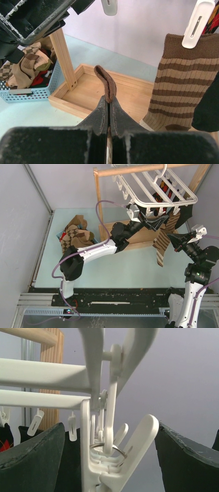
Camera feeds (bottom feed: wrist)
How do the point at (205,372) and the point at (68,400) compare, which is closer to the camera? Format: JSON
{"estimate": "point at (68,400)"}
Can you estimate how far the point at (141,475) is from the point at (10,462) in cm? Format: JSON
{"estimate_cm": 57.2}
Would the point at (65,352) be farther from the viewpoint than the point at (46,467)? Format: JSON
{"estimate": true}
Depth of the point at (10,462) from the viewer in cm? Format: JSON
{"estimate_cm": 7.2}
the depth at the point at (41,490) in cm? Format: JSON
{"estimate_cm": 10.1}
